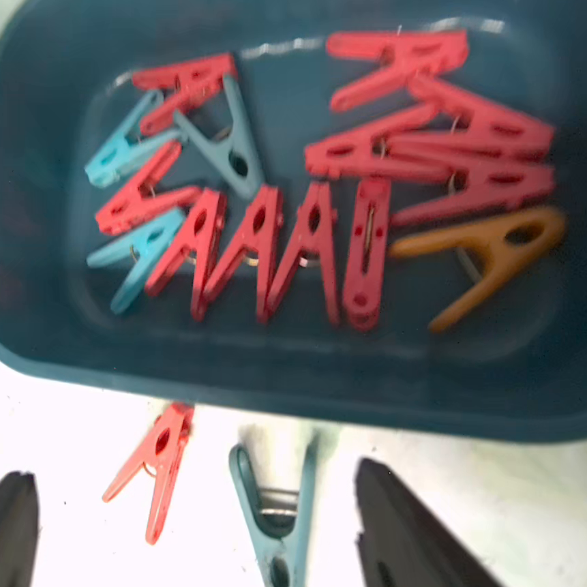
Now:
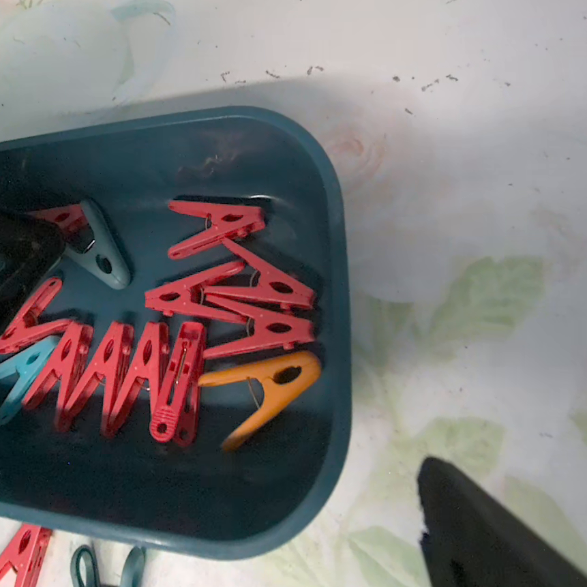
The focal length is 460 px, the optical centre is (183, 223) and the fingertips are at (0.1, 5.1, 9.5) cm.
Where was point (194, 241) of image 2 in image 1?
[369, 82]
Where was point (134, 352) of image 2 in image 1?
[294, 220]
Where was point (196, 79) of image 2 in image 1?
out of view
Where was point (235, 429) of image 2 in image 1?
[450, 303]
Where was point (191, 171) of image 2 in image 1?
out of view
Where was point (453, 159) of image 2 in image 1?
out of view
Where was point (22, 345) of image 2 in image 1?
[137, 221]
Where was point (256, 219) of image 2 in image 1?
[455, 50]
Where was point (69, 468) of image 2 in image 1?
[216, 355]
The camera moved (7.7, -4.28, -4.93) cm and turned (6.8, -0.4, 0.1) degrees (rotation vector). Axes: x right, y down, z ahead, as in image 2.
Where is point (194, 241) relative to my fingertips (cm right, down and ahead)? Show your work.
Same point in image 1: (369, 82)
Lens distortion: small
Without the rotation = (369, 82) rotated by (-6.8, 0.4, -0.1) degrees = (367, 139)
Disparity in x = 367 - 194 = 173 px
Pixels from centre = 367 - 183 = 184 px
Depth = (focal length * move right - pixels from centre * move ahead) / disparity = (460 * 7.7 - 184 * (-4.93)) / 173 = (3542 - (-907.12)) / 173 = 4449.12 / 173 = 25.7 cm
Right of the camera = (x - centre x) * depth / focal length = (194 - 183) * 25.7 / 460 = 0.6 cm
Down from the camera = (y - centre y) * depth / focal length = (241 - 223) * 25.7 / 460 = 1.0 cm
From the fingertips = (right, down, depth) - fingertips = (0.6, 1.0, 25.7) - (0.1, 5.1, 9.5) = (0.5, -4.1, 16.2) cm
Would the fingertips close on that exact spot? no
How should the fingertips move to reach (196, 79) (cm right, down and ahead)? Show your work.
Same point in image 1: out of view, so can't triangulate
Depth by eye: about 30.4 cm
Right of the camera: about 0.8 cm
Down from the camera: about -8.9 cm
From the fingertips = (right, down, depth) - fingertips = (0.8, -8.9, 30.4) - (0.1, 5.1, 9.5) = (0.7, -14.0, 20.9) cm
Would the fingertips close on that exact spot? no
